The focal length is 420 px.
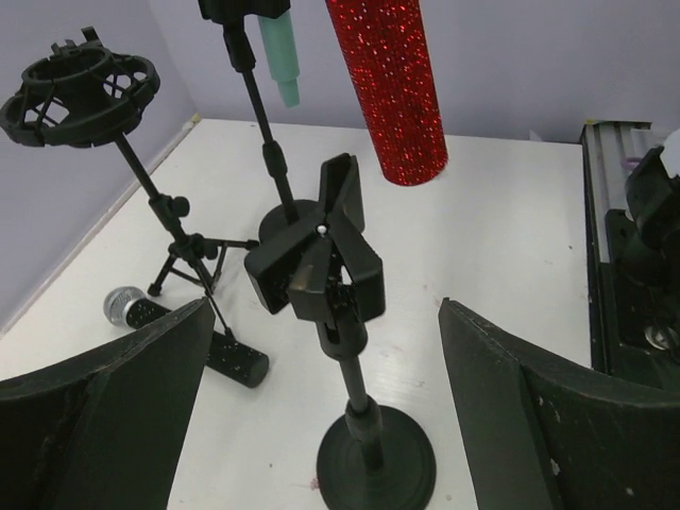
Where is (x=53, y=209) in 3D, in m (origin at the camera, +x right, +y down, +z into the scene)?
(-0.432, -0.075, 0.616)

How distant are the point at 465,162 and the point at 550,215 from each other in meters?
0.158

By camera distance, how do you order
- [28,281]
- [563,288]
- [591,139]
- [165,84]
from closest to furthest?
[563,288]
[28,281]
[591,139]
[165,84]

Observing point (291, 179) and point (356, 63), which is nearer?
point (356, 63)

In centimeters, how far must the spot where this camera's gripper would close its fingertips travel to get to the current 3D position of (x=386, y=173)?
11.7

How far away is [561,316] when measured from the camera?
460 mm

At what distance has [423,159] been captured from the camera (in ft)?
0.736

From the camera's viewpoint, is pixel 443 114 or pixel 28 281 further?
pixel 443 114

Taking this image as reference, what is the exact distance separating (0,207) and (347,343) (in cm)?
59.0

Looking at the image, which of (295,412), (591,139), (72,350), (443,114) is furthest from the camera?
(443,114)

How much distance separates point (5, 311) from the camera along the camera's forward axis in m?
0.569

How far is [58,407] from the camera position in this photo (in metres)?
0.071

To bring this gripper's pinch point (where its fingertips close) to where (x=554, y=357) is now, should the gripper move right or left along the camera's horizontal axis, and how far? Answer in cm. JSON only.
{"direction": "right", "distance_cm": 5.4}

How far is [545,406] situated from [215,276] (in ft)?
1.644

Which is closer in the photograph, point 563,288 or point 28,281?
point 563,288

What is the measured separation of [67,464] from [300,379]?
391 mm

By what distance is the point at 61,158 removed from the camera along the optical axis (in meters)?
0.616

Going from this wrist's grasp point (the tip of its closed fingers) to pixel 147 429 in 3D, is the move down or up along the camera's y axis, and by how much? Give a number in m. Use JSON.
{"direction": "down", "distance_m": 0.023}

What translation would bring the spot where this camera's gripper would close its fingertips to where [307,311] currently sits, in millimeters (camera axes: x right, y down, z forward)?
(-7, 1, 6)

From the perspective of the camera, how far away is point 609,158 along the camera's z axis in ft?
1.999

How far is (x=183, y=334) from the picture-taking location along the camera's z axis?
0.408ft

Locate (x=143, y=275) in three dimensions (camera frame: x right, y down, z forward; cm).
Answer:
(-28.1, 2.2, 58.6)

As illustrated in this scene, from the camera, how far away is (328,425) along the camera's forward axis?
416 millimetres

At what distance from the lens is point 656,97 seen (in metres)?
0.607

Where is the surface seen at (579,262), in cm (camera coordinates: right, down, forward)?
(28.8, 0.3, 50.2)

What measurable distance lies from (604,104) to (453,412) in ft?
1.770

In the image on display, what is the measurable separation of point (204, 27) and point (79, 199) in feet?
1.209
